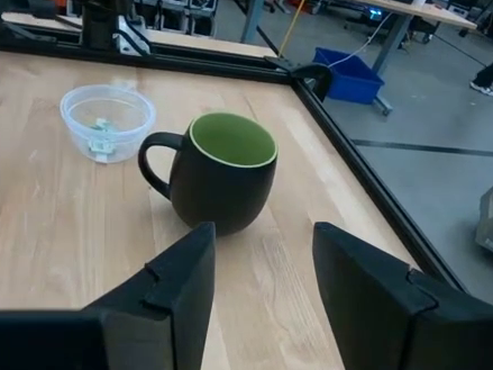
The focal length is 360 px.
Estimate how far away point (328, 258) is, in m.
0.091
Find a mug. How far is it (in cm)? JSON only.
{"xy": [217, 189], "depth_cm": 31.8}
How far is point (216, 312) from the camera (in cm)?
31.5
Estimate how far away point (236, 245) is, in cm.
37.5
